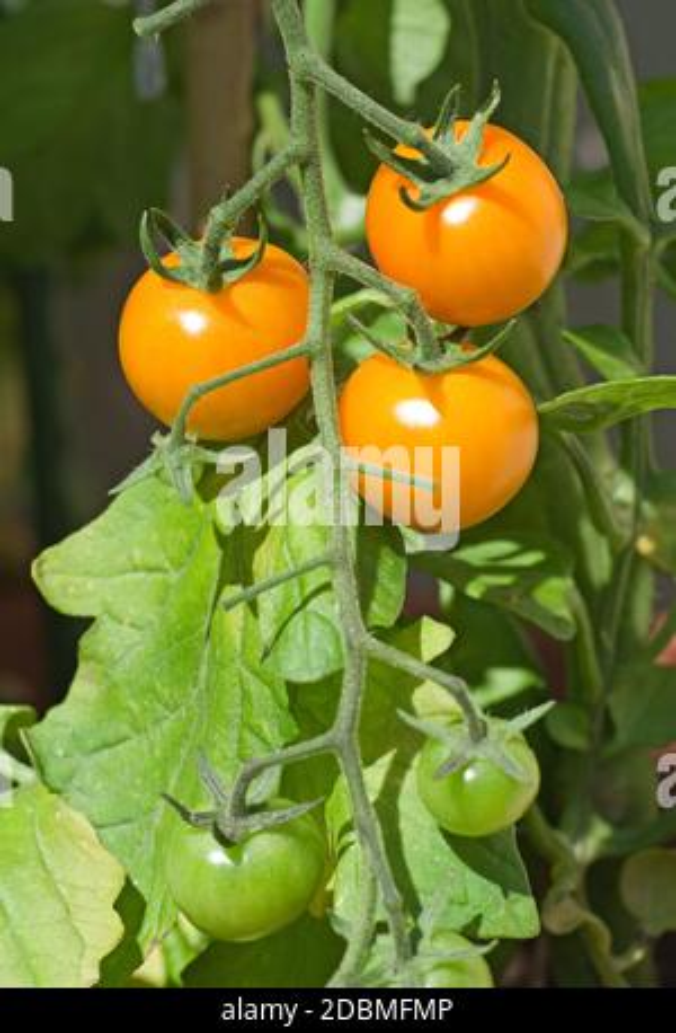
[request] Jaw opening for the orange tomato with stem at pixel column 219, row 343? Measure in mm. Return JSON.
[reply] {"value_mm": 31}
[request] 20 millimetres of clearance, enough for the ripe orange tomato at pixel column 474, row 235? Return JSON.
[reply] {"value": false}
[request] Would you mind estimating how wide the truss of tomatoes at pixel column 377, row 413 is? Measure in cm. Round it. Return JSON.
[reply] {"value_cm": 6}
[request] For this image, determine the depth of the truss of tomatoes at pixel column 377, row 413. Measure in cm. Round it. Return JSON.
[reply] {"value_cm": 44}
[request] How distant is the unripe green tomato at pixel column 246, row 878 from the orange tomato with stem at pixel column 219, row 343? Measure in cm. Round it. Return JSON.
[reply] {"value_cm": 8}
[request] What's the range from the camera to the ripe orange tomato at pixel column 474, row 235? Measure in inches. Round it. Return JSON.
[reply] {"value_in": 17}
